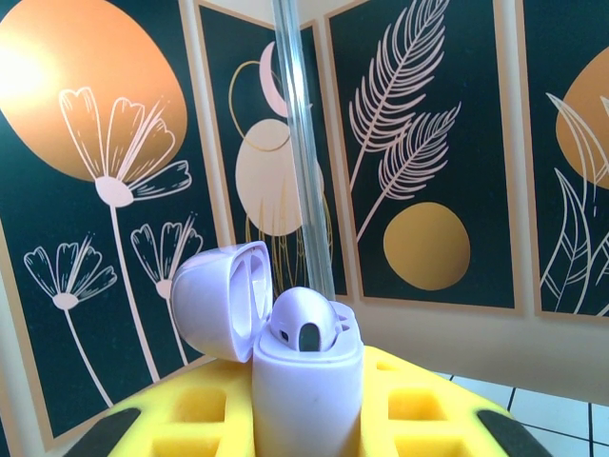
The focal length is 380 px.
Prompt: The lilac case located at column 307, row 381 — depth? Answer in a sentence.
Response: Seen from the camera, the lilac case located at column 307, row 381 lies at a depth of 2.5 inches.

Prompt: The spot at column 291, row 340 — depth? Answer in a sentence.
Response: Seen from the camera, the spot at column 291, row 340 lies at a depth of 2.7 inches.

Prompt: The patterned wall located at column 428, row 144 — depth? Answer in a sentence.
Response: Seen from the camera, the patterned wall located at column 428, row 144 lies at a depth of 28.1 inches.

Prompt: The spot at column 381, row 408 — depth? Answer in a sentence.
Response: Seen from the camera, the spot at column 381, row 408 lies at a depth of 2.7 inches.

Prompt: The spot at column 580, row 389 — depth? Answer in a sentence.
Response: Seen from the camera, the spot at column 580, row 389 lies at a depth of 24.9 inches.

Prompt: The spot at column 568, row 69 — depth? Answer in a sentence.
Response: Seen from the camera, the spot at column 568, row 69 lies at a depth of 22.3 inches.

